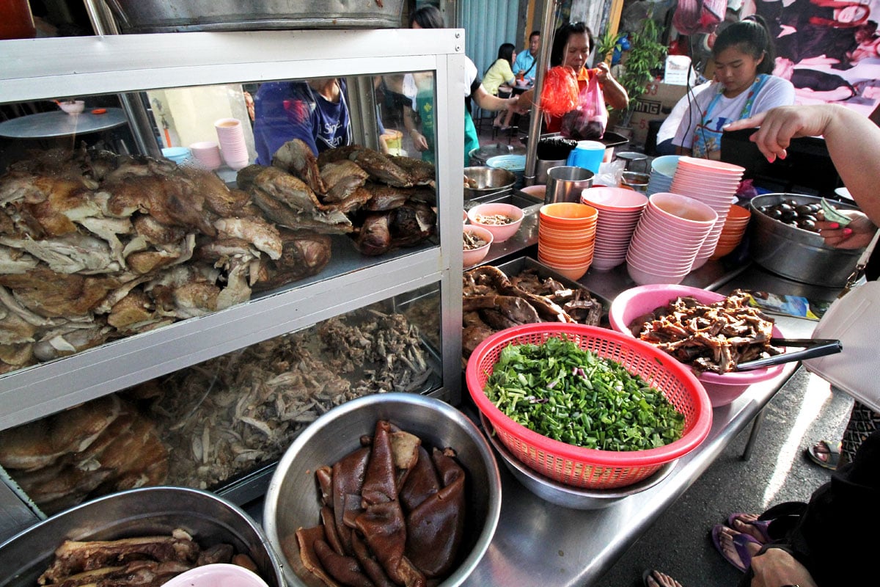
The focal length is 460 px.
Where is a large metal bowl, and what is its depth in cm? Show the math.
Pixel: (798, 246)
Edge pixels: (752, 217), (848, 276)
Size in the image = √((848 − 752)² + (276 − 217)²) = 113 px
Actual size ≈ 28.5 cm
Depth = focal length × actual size ÷ size in the image = 460 × 28.5 ÷ 113 = 116.0 cm
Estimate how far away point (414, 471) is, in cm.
72.6
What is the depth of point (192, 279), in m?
0.62
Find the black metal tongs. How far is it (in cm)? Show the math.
Pixel: (796, 356)
Edge pixels: (734, 369), (840, 341)
Size in the image = √((840 − 734)² + (369 − 341)²) = 110 px
Actual size ≈ 19.2 cm
Depth = focal length × actual size ÷ size in the image = 460 × 19.2 ÷ 110 = 80.3 cm
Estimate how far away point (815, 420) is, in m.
1.56
